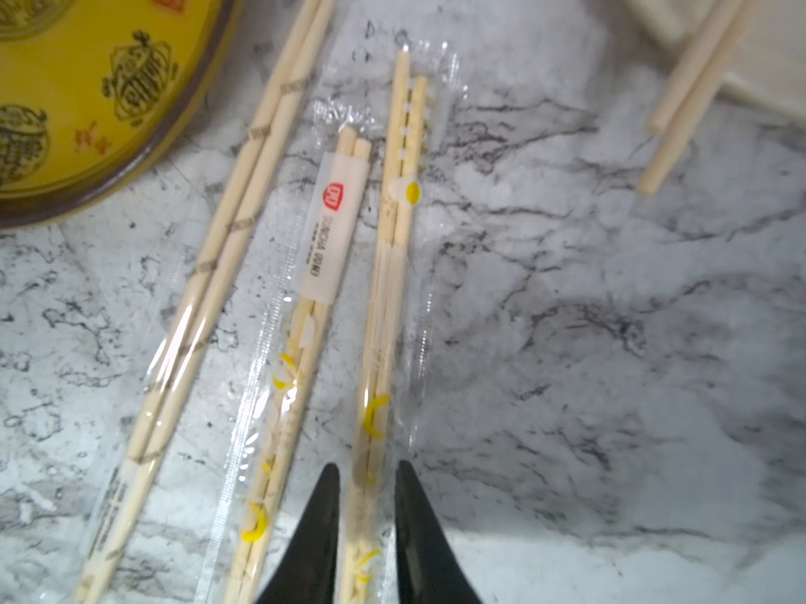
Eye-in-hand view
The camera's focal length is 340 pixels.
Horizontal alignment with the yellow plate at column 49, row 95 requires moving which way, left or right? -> left
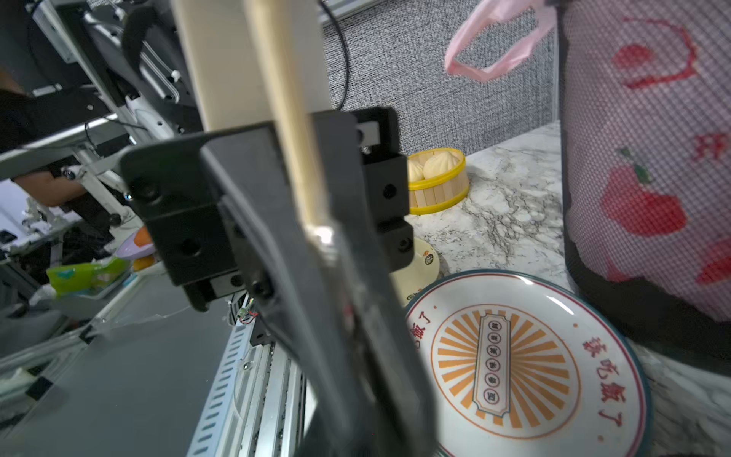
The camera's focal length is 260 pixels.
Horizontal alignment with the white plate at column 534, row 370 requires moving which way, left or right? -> right
